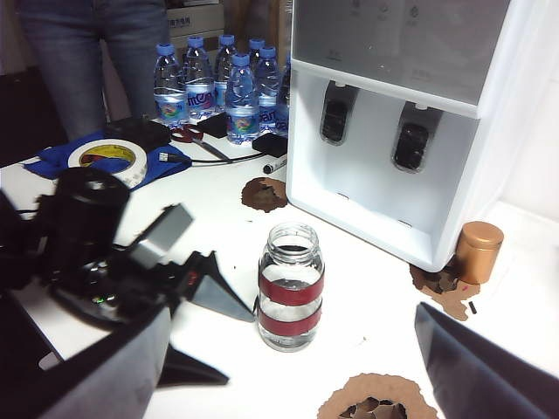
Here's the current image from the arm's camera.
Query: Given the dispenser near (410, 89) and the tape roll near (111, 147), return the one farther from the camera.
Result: The tape roll
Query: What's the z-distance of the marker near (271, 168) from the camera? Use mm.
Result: ~708 millimetres
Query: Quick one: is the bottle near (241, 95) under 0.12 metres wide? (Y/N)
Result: Y
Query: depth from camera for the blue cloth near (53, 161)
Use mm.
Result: ~685 millimetres
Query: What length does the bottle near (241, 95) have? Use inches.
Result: ~6.5 inches
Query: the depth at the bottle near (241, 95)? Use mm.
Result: ~754 millimetres
